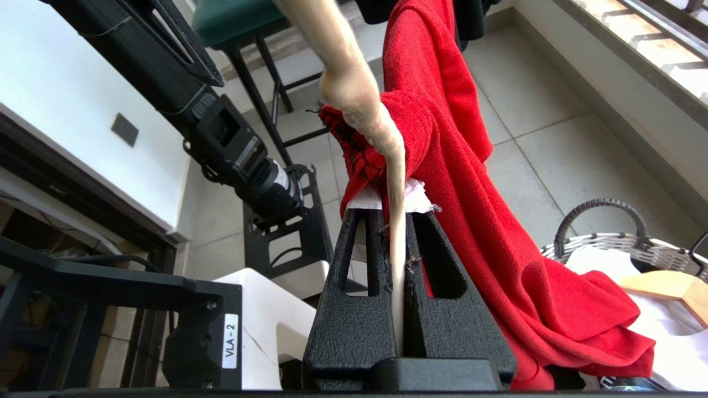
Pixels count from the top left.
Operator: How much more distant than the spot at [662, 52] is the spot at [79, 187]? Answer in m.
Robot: The spot at [79, 187] sits 0.333 m further back.
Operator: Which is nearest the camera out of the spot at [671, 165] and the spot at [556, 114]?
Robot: The spot at [671, 165], by the look of it.
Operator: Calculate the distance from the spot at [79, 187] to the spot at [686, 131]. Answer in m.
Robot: I get 1.670 m.
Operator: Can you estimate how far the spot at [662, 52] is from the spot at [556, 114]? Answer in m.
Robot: I get 0.358 m.
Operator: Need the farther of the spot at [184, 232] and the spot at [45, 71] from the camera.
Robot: I think the spot at [184, 232].
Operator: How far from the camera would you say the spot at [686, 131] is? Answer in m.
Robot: It's 0.790 m away.
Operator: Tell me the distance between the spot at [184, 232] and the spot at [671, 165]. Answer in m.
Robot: Roughly 1.574 m.
